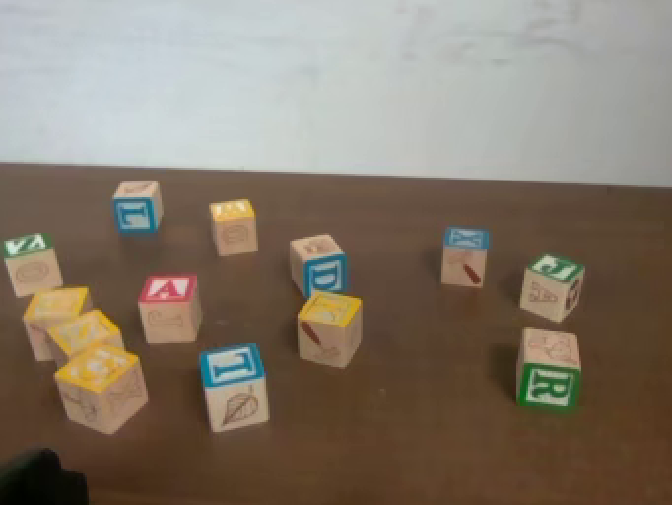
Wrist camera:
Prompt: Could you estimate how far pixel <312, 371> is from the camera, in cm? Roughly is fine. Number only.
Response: 37

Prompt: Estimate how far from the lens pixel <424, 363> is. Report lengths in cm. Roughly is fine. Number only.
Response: 38

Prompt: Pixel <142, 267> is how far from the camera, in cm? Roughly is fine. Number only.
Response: 48

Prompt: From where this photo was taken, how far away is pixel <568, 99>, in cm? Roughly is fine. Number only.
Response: 57

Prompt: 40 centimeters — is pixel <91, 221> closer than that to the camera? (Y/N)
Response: N

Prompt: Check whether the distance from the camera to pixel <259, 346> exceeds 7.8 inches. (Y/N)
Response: Y

